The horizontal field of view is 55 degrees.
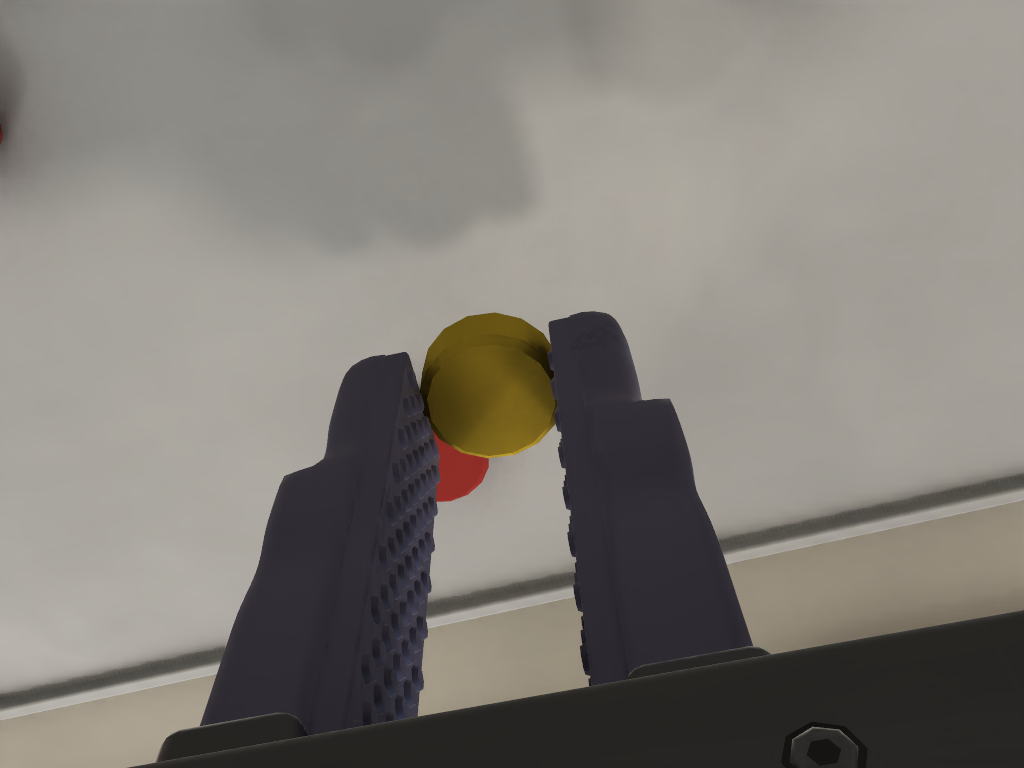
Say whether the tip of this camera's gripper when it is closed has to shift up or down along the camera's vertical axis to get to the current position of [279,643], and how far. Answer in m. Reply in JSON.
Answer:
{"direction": "down", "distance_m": 0.024}

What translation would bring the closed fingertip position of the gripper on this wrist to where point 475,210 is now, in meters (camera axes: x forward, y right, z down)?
(0.036, -0.004, -0.034)

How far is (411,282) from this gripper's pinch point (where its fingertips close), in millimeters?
51

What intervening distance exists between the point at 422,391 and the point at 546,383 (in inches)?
0.74

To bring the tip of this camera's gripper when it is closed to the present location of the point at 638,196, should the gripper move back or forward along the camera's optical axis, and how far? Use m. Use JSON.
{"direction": "forward", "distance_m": 0.035}

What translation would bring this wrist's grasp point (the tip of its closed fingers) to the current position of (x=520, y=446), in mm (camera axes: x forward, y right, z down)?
(0, 4, 9)

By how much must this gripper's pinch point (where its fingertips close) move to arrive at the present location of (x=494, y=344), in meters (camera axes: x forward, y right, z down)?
(-0.009, 0.001, -0.007)

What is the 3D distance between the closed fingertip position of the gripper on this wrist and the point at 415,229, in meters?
0.051

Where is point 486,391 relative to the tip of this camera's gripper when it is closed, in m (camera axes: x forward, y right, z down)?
(-0.005, -0.001, 0.000)

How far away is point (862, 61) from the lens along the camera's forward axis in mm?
176

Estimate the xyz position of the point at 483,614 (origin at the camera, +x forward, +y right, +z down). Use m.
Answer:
(0.233, -0.007, 0.055)

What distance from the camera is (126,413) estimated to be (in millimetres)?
209

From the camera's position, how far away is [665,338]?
0.666ft

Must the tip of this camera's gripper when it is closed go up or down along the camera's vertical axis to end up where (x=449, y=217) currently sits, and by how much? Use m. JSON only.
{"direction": "up", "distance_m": 0.033}

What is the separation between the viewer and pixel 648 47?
17.4cm

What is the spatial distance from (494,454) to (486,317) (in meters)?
0.022

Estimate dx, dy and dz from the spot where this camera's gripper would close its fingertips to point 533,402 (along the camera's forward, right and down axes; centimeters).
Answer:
(-0.4, 0.6, 0.2)

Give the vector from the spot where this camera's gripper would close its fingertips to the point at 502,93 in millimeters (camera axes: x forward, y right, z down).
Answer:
(25, 1, -54)

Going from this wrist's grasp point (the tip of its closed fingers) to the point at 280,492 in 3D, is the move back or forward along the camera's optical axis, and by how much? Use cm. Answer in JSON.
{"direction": "back", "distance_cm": 3.3}

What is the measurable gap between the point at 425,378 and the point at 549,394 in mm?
19
